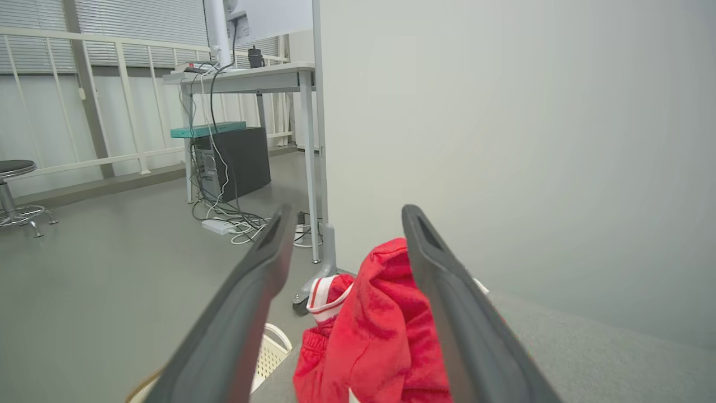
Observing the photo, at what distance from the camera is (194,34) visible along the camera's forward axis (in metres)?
2.262

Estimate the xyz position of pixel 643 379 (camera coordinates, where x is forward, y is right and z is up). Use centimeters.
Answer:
(26.6, 29.9, -19.0)

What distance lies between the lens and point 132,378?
733 mm

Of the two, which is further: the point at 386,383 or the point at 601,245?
the point at 601,245

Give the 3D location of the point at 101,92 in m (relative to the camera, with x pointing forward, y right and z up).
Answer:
(1.963, -1.902, 0.782)

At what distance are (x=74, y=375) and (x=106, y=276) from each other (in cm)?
55.0

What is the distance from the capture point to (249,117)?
2734mm

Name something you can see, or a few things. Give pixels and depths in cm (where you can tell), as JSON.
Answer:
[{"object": "garment", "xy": [375, 324], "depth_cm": 22.8}, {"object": "stool", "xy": [14, 168]}, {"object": "desk", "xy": [240, 79]}]

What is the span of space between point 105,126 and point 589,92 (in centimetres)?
284.7

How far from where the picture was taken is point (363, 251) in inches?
35.71

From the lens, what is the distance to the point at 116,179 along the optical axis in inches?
86.10

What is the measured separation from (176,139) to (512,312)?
2.826 metres

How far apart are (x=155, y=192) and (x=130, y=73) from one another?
0.946 metres

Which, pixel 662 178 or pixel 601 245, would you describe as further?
pixel 601 245

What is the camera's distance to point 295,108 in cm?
342.9

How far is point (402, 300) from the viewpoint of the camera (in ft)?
0.801

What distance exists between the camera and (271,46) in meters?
2.566

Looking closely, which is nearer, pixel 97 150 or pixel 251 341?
pixel 251 341
